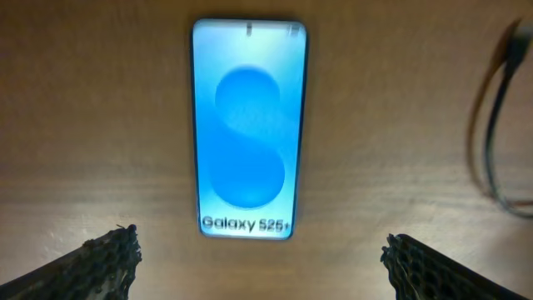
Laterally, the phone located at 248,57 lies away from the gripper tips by 1 cm to the left.
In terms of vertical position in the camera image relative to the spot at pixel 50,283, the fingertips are further up.
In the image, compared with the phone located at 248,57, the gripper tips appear lower.
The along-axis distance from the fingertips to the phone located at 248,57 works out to 11 cm.
